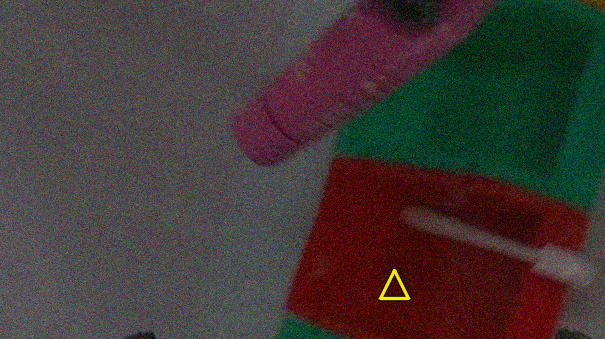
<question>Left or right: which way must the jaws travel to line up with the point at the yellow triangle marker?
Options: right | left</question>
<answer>right</answer>
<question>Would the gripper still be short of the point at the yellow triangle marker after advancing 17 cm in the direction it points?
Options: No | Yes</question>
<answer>Yes</answer>
